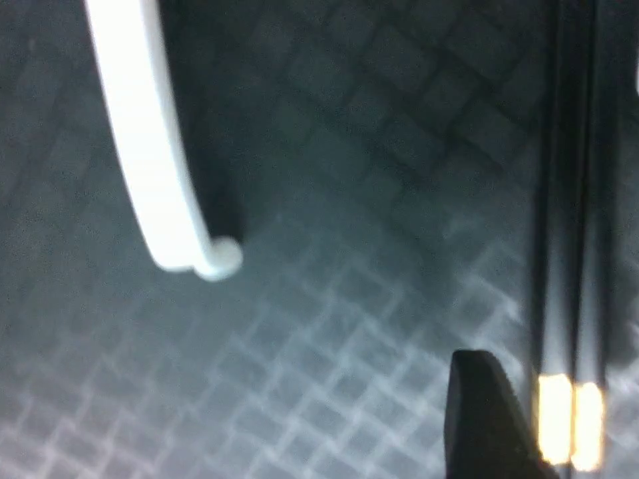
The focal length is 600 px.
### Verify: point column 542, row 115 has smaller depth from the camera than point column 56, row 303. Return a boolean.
True

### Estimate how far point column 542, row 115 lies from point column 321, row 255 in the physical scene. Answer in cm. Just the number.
5.4

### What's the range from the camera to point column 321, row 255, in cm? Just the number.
13.3

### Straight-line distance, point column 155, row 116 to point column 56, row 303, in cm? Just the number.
5.8

